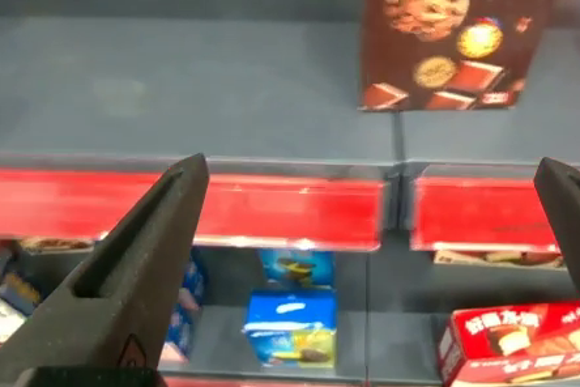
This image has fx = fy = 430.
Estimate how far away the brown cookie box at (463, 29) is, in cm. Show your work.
True size ≈ 8.7 cm
Endpoints: (363, 29), (542, 29)
Size in the image = 542 - 363 = 179 px
Depth = focal length × true size / size in the image = 430 × 8.7 / 179 = 20.9 cm
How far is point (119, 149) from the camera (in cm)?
23.6
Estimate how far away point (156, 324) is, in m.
0.088
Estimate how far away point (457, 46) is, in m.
0.214
